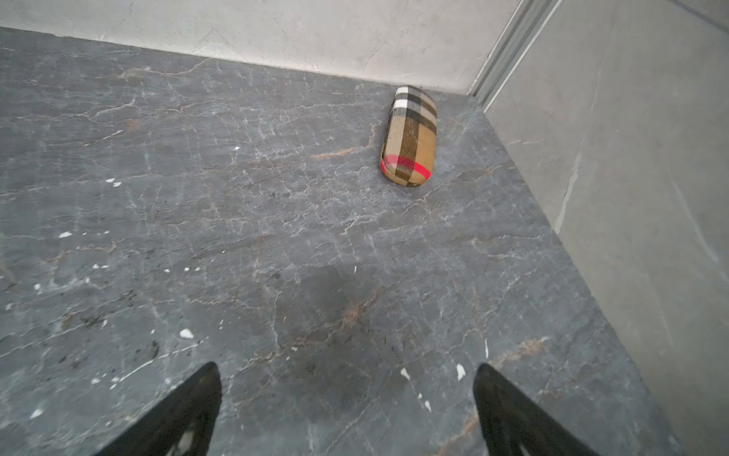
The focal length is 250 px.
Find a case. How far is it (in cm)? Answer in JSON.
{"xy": [410, 136], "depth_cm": 29.1}
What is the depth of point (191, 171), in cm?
25.0
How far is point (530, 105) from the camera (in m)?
0.41
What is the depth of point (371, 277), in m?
0.23
